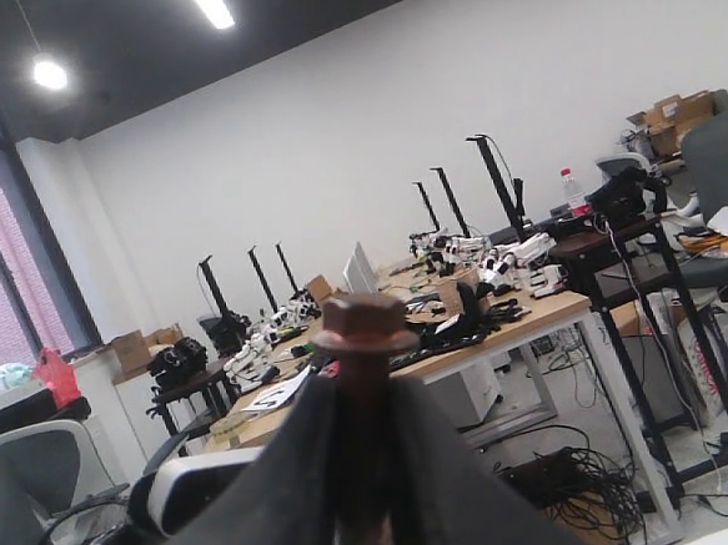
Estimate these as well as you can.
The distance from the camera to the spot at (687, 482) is 1.96 m.
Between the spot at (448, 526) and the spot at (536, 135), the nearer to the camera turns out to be the spot at (448, 526).
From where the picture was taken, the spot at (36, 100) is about 4.76 m away.
